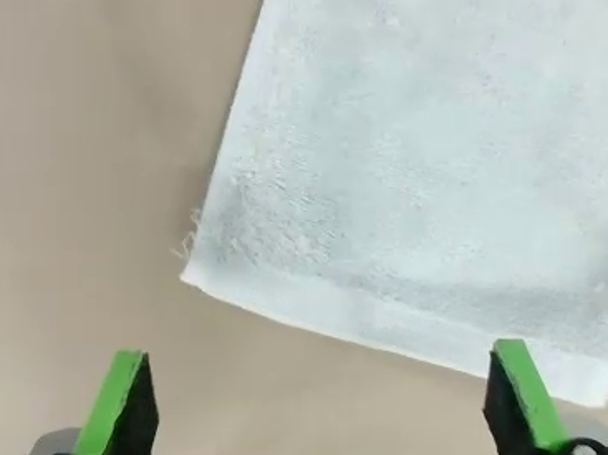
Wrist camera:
camera to the surface at (534, 119) distance pls
A: 22.3 cm B: 41.3 cm C: 12.1 cm

A

distance camera the surface at (77, 278)
A: 5.3 cm B: 11.3 cm C: 2.4 cm D: 24.4 cm

D

What's the camera's distance to the surface at (550, 136)?
A: 22.4 cm B: 35.6 cm

A

